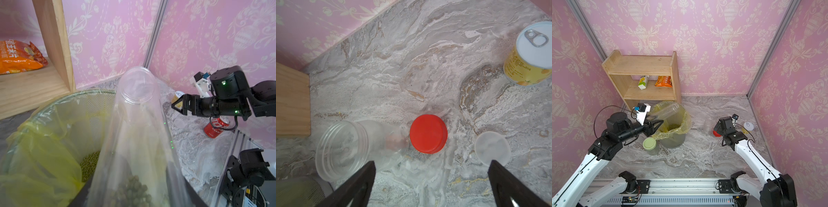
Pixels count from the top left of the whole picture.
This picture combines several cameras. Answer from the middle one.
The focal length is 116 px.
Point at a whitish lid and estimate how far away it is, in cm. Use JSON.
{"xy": [492, 147], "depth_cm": 20.2}
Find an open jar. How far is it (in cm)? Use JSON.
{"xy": [345, 149], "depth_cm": 14.3}
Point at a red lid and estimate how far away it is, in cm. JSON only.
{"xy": [428, 133], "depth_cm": 21.1}
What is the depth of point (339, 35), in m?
0.410
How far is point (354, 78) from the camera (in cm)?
33.5
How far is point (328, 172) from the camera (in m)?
0.133
